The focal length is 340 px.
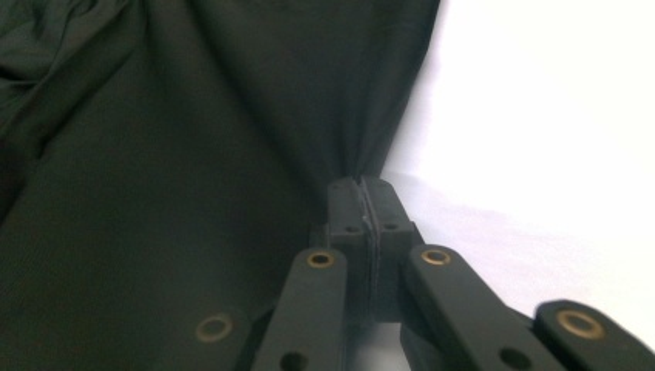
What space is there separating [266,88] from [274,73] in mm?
10

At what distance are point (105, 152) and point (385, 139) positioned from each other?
0.139 metres

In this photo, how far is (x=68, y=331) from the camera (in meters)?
0.124

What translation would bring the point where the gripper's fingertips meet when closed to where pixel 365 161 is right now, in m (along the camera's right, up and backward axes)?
(0.005, 0.015, -0.007)

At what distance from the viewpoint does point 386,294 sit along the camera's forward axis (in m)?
0.080

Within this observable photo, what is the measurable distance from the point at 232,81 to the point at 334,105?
2.32 inches

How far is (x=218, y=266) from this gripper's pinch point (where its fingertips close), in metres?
0.055

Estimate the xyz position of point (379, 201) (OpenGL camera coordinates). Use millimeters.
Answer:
(14, -4, -88)

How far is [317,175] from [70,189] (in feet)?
0.413

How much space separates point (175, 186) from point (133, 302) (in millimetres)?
50

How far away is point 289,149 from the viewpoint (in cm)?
14.0

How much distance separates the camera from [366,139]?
0.126 metres

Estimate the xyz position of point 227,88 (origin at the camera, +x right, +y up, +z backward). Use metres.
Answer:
(-0.049, 0.048, -0.167)

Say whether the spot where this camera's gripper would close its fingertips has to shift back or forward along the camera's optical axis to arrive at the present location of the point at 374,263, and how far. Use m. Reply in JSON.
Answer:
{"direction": "back", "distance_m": 0.033}

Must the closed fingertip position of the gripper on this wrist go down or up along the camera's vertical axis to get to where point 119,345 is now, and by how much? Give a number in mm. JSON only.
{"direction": "down", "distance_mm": 49}

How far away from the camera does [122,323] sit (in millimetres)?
120

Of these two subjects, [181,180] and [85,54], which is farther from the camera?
[85,54]

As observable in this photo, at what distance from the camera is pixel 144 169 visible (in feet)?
0.522

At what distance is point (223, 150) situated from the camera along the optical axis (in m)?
0.153

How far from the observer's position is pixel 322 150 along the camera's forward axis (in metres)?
0.133

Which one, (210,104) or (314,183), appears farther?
(210,104)

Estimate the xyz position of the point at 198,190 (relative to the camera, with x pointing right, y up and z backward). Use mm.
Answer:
(-55, -3, -144)

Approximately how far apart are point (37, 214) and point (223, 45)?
12.3 centimetres

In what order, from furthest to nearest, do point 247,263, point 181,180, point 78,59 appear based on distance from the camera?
point 78,59
point 181,180
point 247,263

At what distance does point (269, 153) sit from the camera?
0.471 feet

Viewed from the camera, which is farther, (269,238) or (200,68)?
(200,68)

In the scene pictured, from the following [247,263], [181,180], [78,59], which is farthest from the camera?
[78,59]
